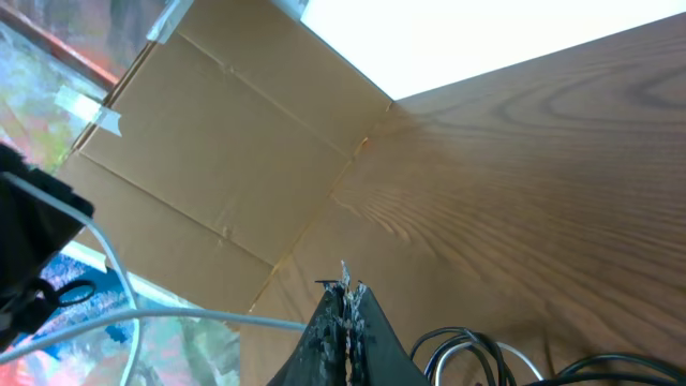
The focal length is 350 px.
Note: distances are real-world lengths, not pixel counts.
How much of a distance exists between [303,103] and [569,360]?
85.6 centimetres

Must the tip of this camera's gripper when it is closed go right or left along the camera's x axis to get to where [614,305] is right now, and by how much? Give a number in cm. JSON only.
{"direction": "right", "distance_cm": 20.5}

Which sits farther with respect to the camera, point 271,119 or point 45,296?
point 271,119

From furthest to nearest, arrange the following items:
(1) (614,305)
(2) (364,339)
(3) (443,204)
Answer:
(3) (443,204) > (1) (614,305) > (2) (364,339)

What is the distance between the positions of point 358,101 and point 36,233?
0.90 metres

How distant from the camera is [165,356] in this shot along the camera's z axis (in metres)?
0.96

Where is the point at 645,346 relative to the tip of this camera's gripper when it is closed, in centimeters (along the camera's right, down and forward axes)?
(20.3, 6.8, 13.4)

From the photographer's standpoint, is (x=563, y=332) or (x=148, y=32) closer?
(x=563, y=332)

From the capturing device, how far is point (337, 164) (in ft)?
3.36

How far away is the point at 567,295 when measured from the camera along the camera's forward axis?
290mm

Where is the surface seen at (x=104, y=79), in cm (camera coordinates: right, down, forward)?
(-57.9, -27.4, 84.9)

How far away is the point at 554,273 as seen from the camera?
0.31 metres

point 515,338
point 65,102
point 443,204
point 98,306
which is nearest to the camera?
point 515,338

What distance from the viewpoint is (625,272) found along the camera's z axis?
0.26m

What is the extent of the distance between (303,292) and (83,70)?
75.2 centimetres

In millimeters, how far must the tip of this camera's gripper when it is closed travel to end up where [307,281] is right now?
704

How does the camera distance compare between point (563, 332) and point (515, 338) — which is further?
point (515, 338)

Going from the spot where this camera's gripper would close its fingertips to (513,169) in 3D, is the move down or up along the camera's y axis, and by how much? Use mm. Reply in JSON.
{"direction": "up", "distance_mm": 61}

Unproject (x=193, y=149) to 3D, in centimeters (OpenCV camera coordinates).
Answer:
(-38.6, -11.0, 91.7)

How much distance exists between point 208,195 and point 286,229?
235mm

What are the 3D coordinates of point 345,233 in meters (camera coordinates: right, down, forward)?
(0.013, 0.091, 0.756)

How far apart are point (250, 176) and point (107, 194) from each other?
0.35 meters

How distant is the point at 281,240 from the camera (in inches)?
39.56

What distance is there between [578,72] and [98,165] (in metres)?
1.01

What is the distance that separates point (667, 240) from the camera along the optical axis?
254 millimetres

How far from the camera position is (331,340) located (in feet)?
0.21

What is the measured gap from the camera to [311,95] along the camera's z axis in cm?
98.3
